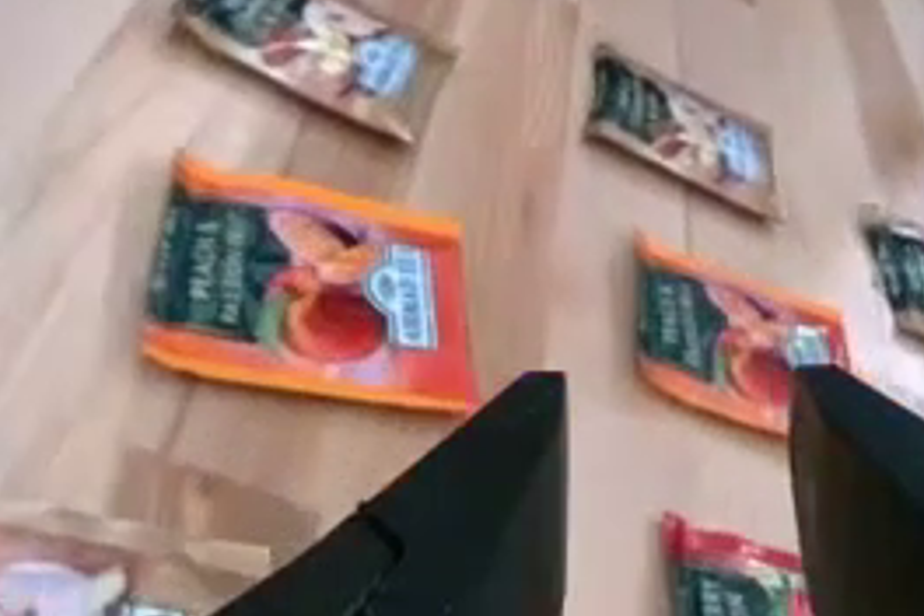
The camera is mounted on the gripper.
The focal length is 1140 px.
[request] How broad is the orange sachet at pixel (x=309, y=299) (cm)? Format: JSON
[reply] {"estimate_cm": 7.2}
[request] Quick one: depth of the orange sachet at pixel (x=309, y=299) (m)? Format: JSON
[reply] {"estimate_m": 0.257}
